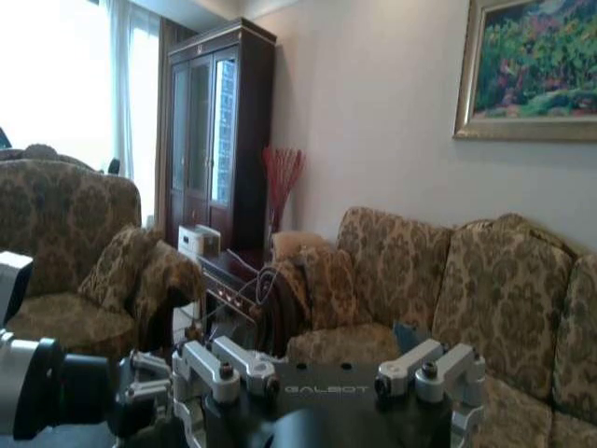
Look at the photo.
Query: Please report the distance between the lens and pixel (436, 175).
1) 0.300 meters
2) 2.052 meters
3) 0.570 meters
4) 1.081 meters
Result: 2
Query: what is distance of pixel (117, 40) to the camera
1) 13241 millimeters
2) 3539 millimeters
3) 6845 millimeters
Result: 2
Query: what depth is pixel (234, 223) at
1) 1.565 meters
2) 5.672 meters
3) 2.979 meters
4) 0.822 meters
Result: 3
